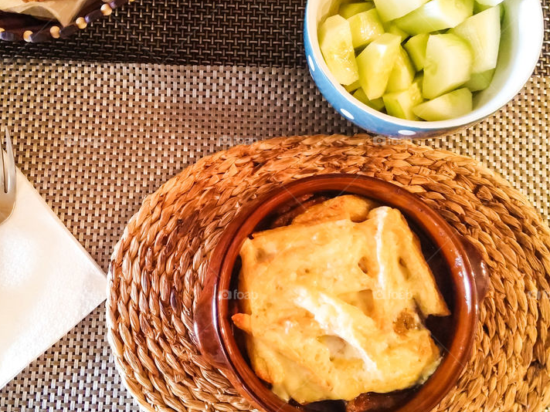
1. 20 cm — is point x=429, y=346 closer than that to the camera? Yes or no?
no
